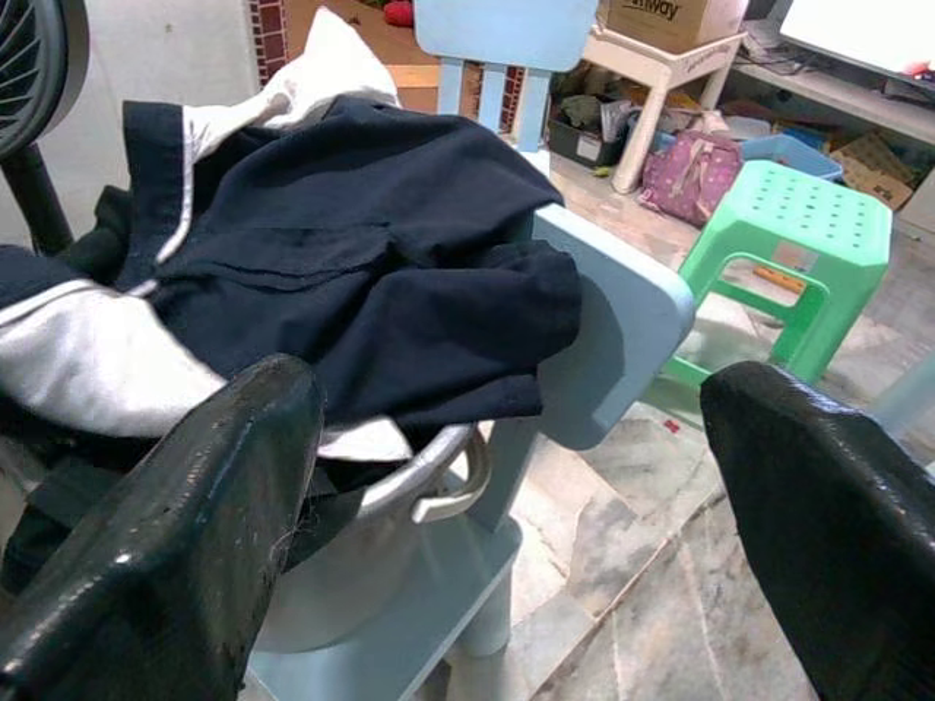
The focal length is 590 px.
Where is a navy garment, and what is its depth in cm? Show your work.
Location: (348, 249)
Opposite edges: (130, 252), (574, 269)
Apparent span = sqrt((574 - 130)^2 + (269 - 252)^2) = 444 px
Actual span: about 29.7 cm
Distance from the camera = focal length * actual span / apparent span = 590 * 29.7 / 444 = 39.5 cm
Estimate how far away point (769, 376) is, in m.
0.09
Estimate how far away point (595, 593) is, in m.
0.90
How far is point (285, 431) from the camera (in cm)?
8.3
